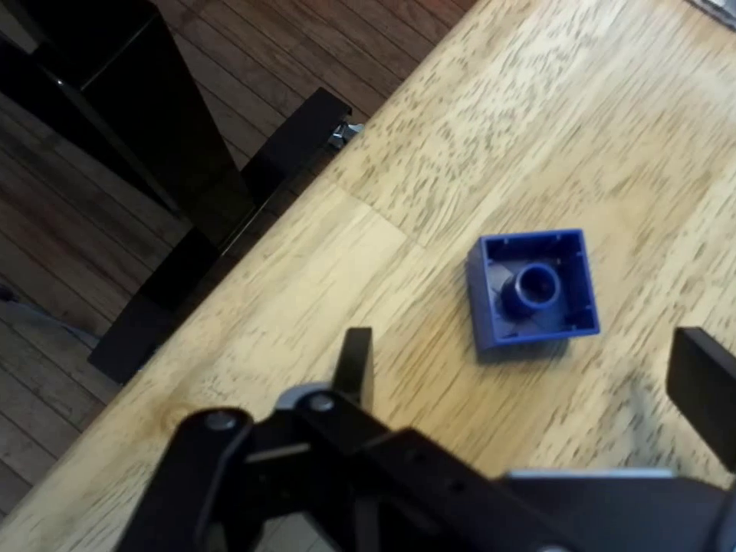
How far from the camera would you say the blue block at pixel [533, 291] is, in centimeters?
16.4 cm

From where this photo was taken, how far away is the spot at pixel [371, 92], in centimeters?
114.6 cm

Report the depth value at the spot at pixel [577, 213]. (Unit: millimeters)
183 mm

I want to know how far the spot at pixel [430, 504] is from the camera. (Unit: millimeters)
81 mm

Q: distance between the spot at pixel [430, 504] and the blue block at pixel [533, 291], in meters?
0.096 m

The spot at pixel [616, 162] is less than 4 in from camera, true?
no

